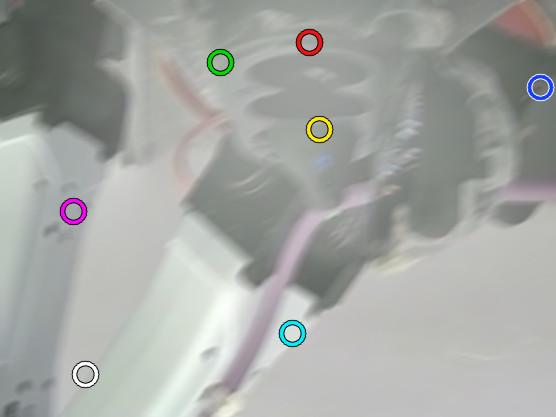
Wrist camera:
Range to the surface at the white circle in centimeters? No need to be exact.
78 centimetres

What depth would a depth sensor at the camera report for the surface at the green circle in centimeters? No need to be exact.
10 centimetres

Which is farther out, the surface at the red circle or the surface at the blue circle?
the surface at the blue circle

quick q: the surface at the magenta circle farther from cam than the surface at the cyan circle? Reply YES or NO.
YES

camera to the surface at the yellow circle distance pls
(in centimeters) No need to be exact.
12 centimetres

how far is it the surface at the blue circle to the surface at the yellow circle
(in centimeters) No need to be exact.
18 centimetres

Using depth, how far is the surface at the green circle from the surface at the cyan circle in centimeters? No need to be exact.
27 centimetres

